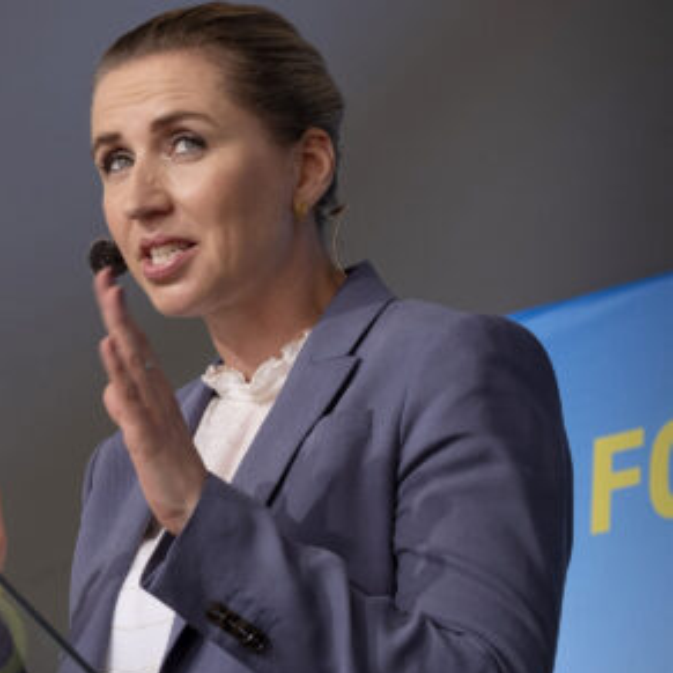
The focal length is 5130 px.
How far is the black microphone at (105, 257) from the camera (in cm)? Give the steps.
Edge pixels: (88, 259), (124, 259)
Real span across the view ≈ 2.4 cm
Apparent span = 124 − 88 = 36 px
Depth = focal length × real span ÷ apparent span = 5130 × 2.4 ÷ 36 = 342.0 cm
